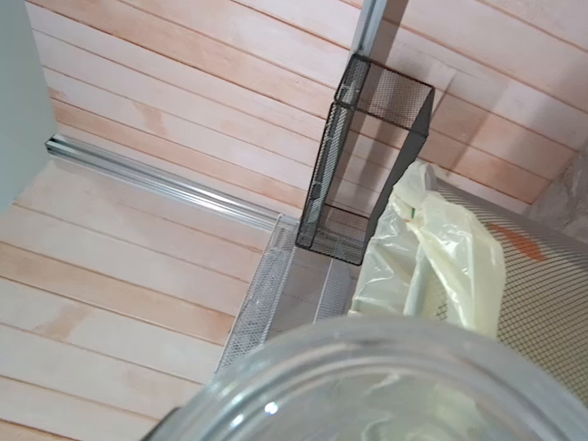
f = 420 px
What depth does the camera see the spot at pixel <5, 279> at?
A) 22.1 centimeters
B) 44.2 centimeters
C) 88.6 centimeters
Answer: C
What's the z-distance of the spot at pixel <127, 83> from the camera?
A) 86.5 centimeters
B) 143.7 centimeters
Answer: A
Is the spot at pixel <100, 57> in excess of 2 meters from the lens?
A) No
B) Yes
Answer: A
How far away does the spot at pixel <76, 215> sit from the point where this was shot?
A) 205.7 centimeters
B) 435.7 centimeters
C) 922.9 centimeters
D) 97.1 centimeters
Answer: D
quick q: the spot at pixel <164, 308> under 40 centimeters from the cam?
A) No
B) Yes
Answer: A
